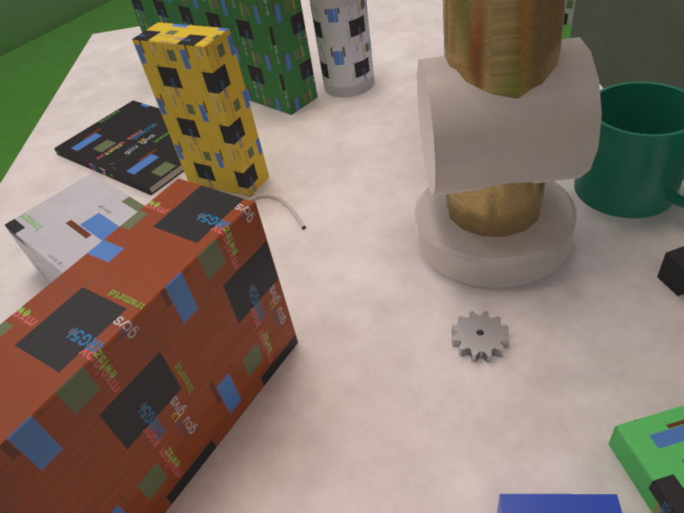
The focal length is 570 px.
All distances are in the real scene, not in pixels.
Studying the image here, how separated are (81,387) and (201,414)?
108 millimetres

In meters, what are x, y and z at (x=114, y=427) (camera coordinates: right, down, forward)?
(-0.126, 0.095, 0.314)

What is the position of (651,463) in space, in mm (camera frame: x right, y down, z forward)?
(183, 122, 334)

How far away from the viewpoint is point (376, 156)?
64.3 cm

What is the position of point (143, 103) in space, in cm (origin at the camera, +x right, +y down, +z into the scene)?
(-28.8, -22.2, 82.0)

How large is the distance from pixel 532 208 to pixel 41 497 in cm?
38.9

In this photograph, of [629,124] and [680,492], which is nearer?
[680,492]

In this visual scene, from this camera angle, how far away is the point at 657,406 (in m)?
0.386

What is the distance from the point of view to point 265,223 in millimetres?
584

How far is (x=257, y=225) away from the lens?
373 millimetres

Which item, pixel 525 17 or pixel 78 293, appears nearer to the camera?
pixel 78 293

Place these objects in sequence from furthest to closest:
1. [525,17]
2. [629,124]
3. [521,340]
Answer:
[629,124] → [521,340] → [525,17]

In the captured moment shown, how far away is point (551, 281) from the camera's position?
1.566 feet

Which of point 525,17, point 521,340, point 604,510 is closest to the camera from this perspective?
point 604,510

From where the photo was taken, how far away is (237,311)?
15.01 inches

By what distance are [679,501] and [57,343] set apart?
351mm

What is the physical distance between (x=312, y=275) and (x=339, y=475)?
192 millimetres

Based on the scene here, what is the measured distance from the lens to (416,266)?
20.12 inches

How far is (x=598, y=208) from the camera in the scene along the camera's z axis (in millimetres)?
529

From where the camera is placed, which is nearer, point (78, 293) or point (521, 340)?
point (78, 293)

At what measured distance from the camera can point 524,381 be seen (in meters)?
0.413

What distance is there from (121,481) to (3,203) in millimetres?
484

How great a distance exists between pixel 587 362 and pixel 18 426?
365 millimetres
